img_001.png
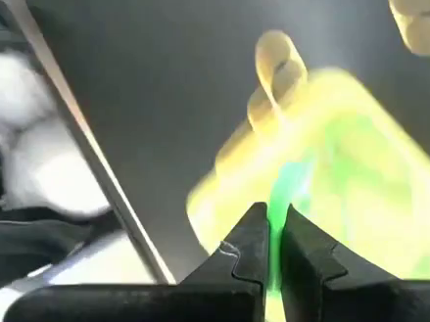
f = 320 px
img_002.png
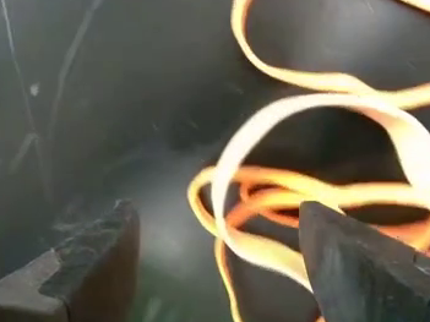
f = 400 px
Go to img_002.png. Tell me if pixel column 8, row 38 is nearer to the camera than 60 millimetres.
No.

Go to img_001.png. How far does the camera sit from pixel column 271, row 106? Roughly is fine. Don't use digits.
Two hundred eighteen millimetres.

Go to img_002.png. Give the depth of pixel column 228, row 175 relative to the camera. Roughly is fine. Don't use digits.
One hundred sixteen millimetres.

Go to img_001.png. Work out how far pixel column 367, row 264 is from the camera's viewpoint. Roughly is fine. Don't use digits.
Sixty-one millimetres.

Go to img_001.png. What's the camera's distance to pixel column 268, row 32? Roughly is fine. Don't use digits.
Two hundred eight millimetres.

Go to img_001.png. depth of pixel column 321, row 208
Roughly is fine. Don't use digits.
Two hundred nineteen millimetres.

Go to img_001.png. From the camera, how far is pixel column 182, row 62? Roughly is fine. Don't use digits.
Two hundred forty-five millimetres.

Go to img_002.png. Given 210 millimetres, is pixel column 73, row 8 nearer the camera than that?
Yes.

